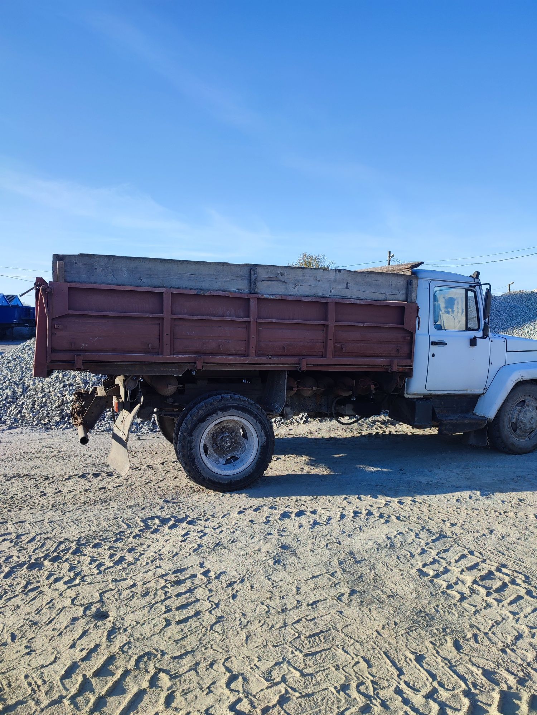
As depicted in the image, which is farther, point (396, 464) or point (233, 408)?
point (396, 464)

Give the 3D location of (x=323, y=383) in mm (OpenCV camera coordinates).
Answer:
(744, 347, 6949)

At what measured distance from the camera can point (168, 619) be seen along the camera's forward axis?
10.3 feet

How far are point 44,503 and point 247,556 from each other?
250 centimetres

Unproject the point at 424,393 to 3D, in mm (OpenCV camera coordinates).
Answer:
(2148, 499, 7055)

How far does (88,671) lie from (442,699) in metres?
1.79

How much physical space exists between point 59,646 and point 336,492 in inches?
135

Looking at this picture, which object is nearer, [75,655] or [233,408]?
[75,655]

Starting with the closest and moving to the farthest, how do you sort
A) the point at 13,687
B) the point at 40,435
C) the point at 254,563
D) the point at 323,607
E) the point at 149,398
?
the point at 13,687
the point at 323,607
the point at 254,563
the point at 149,398
the point at 40,435

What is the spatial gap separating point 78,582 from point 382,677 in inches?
82.9

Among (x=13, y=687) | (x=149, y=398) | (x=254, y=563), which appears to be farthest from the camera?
(x=149, y=398)

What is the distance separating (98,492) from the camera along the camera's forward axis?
18.8 feet

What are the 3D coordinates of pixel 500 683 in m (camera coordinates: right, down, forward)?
(1.19, 1.68, 2.64)

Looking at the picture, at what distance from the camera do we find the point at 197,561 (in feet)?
12.8

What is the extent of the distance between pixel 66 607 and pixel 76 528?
1.39 m

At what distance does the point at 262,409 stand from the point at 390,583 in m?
3.07

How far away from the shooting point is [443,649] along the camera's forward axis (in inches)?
114

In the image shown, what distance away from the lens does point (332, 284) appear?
6.27 metres

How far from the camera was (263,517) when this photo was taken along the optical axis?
16.1 ft

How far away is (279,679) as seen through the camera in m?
2.62

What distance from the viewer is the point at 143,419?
242 inches

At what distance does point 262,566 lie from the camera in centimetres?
384
